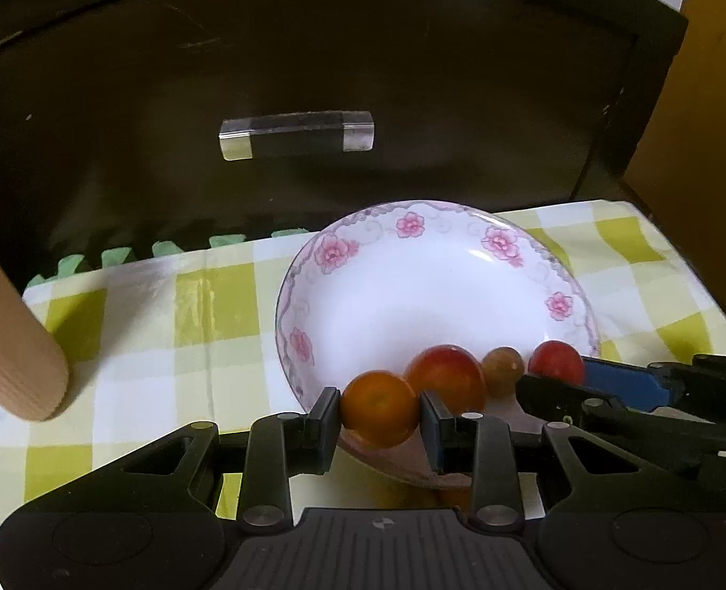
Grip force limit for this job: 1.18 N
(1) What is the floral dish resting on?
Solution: It is resting on a checkered cloth.
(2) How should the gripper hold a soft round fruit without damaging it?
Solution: Close the fingers slowly and use only a light squeeze so the skin doesn't bruise.
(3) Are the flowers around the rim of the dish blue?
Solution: No, they're pink.
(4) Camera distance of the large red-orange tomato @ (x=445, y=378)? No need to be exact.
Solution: Maybe 177 mm.
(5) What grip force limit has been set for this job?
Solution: The grip force limit is set to 1.18 N.
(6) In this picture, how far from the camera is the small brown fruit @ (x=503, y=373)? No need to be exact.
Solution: Around 197 mm.
